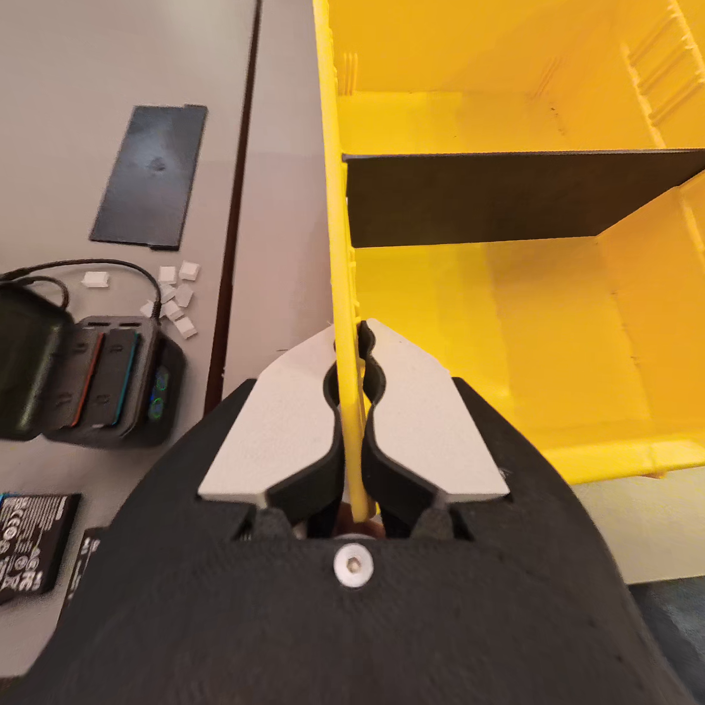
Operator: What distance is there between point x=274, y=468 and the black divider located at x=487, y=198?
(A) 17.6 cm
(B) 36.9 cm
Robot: (A) 17.6 cm
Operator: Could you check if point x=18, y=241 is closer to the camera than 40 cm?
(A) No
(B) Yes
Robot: (B) Yes
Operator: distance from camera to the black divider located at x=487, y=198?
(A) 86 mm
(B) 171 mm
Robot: (B) 171 mm
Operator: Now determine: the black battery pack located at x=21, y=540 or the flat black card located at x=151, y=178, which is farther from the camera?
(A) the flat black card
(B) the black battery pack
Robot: (A) the flat black card
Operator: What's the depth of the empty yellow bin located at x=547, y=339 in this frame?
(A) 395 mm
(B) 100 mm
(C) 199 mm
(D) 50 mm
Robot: (C) 199 mm
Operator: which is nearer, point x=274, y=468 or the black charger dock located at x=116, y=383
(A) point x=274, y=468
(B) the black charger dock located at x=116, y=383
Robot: (A) point x=274, y=468
